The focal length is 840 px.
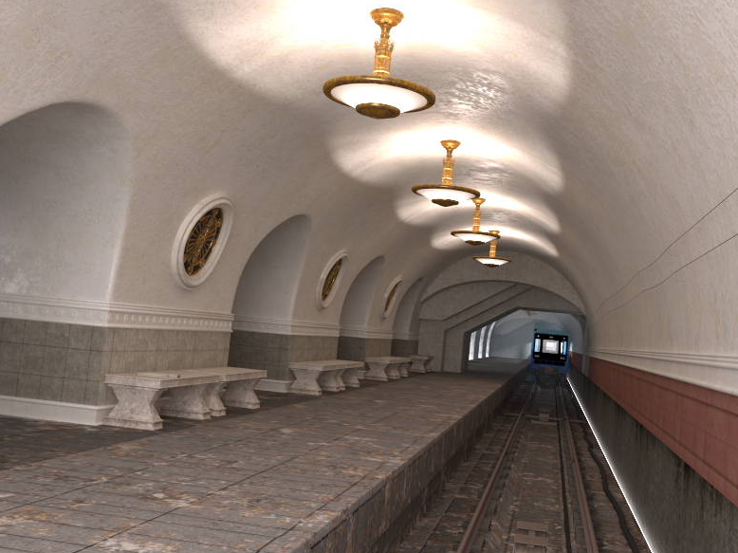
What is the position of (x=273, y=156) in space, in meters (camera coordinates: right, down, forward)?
(-1.18, -1.48, 10.49)

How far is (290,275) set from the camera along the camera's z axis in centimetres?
1439

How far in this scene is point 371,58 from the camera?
868cm

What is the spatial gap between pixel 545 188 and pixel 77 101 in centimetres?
821

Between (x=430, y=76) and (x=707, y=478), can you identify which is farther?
(x=430, y=76)

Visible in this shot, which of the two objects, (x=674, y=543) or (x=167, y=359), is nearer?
(x=674, y=543)

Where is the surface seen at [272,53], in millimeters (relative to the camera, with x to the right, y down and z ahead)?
(-921, -2138, 8086)

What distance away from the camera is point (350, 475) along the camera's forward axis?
6820mm

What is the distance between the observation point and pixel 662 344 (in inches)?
355

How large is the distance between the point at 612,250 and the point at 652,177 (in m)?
5.26

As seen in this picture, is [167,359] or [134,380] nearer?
[134,380]

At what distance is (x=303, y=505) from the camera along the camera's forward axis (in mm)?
5575

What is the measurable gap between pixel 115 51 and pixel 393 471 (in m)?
4.13

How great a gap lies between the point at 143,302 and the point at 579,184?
573 centimetres

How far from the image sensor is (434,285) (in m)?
26.6

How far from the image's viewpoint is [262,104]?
906 cm

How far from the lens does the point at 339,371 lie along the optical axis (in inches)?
619

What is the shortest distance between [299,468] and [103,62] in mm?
3622

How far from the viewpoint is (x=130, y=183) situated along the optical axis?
8292 mm

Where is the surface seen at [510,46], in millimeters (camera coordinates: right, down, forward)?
(1269, -2055, 7442)

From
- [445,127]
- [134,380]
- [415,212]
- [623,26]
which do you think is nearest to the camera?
[623,26]

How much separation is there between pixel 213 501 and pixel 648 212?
16.5ft

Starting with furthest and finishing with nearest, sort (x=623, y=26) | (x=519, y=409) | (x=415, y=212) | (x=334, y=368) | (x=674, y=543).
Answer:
(x=519, y=409), (x=415, y=212), (x=334, y=368), (x=674, y=543), (x=623, y=26)
